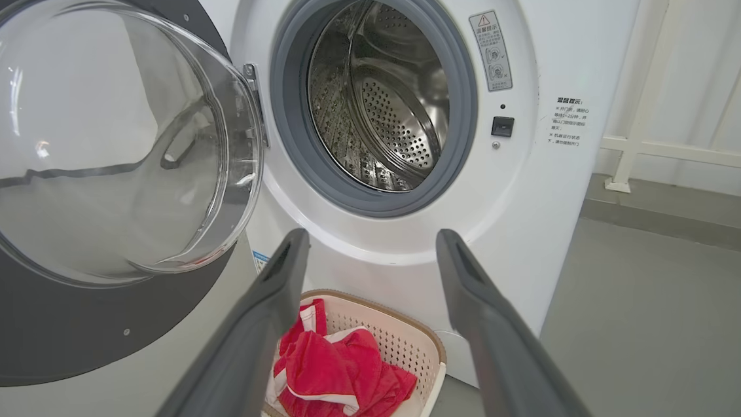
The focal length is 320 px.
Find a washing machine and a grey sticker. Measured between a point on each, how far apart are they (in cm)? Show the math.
Washing machine: at (553, 29), depth ≈ 29.4 cm
Grey sticker: at (489, 50), depth ≈ 34.5 cm
Offset in the image plane ≈ 4.1 cm
Depth offset = 34.5 - 29.4 = 5.1 cm
Straight-line distance = √(offset in the image plane² + depth offset²) = √(4.1² + 5.1²) = 6.5 cm
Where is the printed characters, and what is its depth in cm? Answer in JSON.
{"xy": [566, 122], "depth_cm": 31.9}
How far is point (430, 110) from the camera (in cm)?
77.8
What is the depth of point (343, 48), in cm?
77.6
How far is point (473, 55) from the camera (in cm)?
35.6
